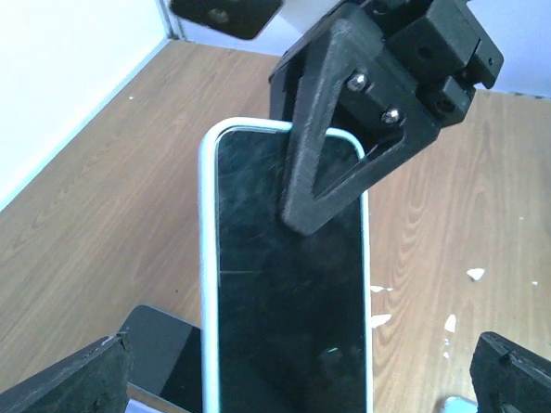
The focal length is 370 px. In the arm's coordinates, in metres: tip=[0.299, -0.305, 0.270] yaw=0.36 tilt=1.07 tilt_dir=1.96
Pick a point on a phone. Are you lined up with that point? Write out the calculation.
Phone: pixel (288, 373)
Going straight down, the gripper lands at: (308, 406)
Gap right in the image: about -0.007 m
Gap up in the image: about 0.011 m
Image right, in the arm's axes = (cos(yaw), sin(yaw)) = (cos(0.36), sin(0.36)) = (0.936, 0.352)
Image up, in the arm's axes = (-sin(yaw), cos(yaw)) = (-0.352, 0.936)
Move = gap right * image right + gap up * image up = -0.007 * (0.936, 0.352) + 0.011 * (-0.352, 0.936) = (-0.010, 0.008) m
Goal = tip + move = (0.299, -0.305) + (-0.010, 0.008) = (0.289, -0.297) m
Length of the move = sqrt((-0.010)^2 + 0.008^2) = 0.013 m
Lined up (within 0.02 m)? 0.013 < 0.02, so yes
